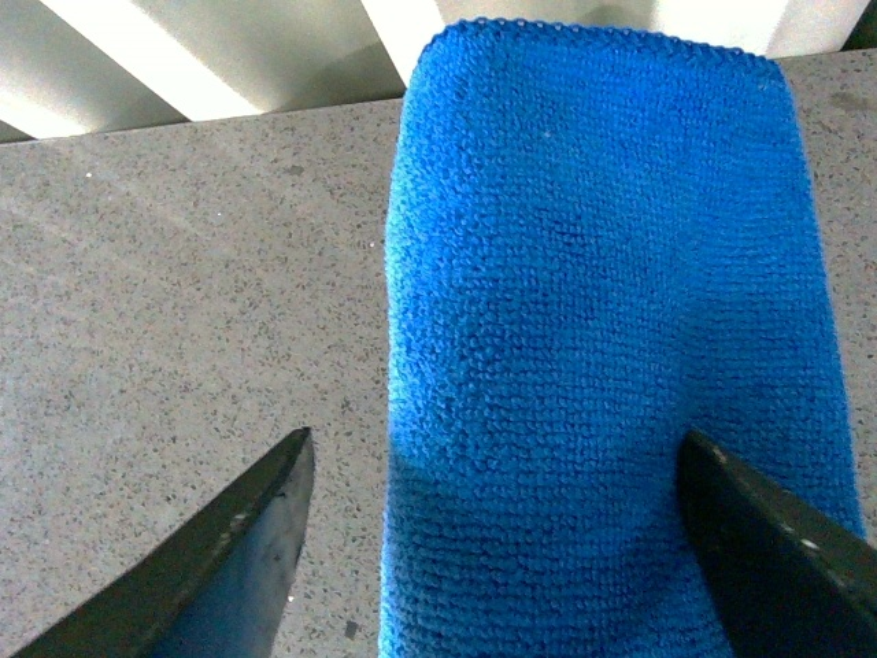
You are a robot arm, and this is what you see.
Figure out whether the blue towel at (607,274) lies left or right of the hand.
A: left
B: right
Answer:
B: right
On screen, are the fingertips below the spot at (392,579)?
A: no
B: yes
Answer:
A: no
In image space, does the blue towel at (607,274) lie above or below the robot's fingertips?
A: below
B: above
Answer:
B: above
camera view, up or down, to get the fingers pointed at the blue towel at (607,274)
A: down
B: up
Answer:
B: up
